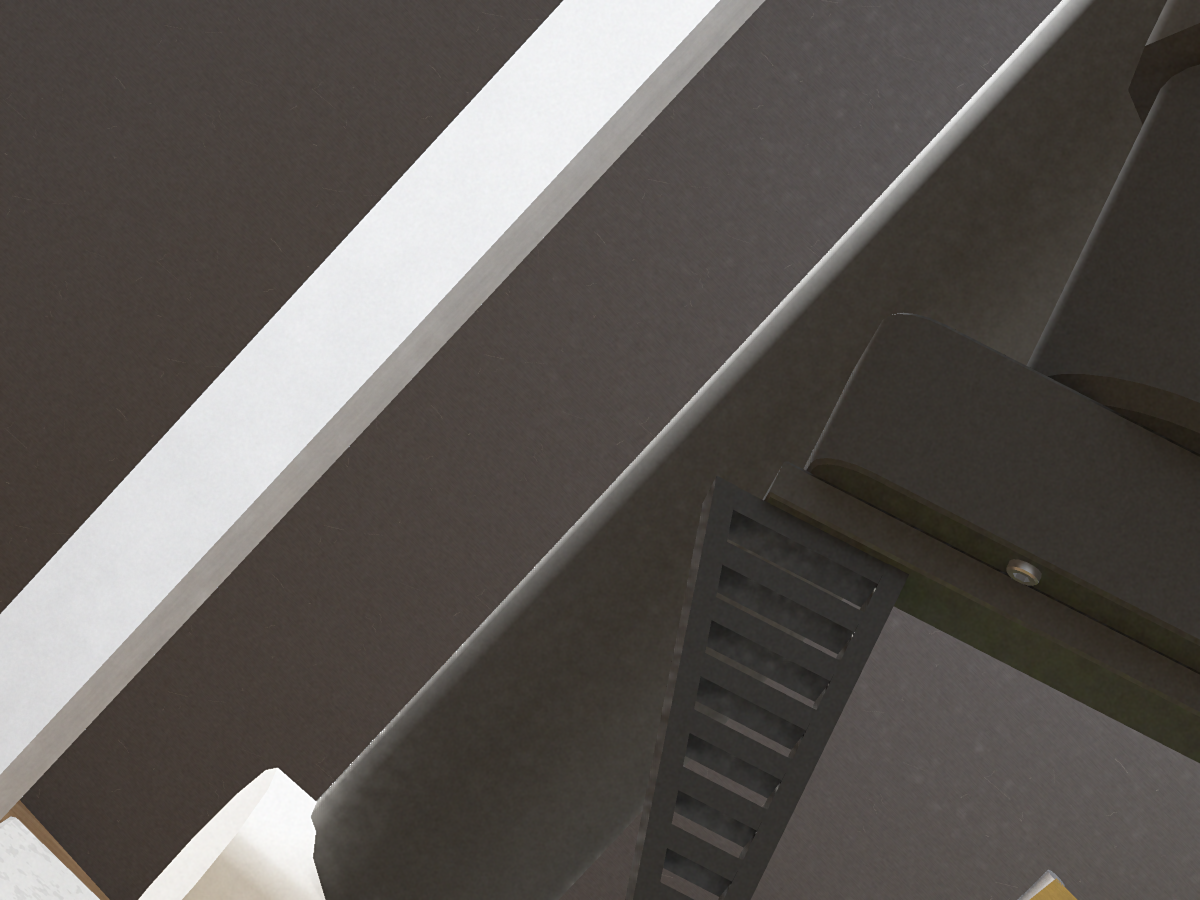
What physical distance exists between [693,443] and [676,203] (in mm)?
2183

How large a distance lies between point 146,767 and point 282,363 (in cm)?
139.3

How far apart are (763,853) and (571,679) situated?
17.80 inches

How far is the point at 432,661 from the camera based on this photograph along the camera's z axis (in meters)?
3.182

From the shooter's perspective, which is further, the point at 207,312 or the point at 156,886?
the point at 207,312

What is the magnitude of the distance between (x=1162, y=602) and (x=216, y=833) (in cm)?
53.0

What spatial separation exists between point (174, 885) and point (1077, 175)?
312mm

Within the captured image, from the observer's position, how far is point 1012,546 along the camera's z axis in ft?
1.628

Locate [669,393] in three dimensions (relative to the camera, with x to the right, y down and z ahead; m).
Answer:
(0.061, -0.050, 3.121)

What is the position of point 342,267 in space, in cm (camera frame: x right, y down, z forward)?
(-13.9, -9.9, 191.7)

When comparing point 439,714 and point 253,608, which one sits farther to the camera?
point 253,608

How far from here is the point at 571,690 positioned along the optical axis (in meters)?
0.942

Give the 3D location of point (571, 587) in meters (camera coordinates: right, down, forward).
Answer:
(-0.008, 0.037, 0.949)

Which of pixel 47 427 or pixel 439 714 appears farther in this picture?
pixel 47 427

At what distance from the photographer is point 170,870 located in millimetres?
1010

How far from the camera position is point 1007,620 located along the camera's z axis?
0.504m

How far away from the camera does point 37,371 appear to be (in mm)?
3286

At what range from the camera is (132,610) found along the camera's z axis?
1958 mm

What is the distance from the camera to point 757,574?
0.503m

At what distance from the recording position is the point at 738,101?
10.182 ft

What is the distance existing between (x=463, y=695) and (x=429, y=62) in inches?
89.31
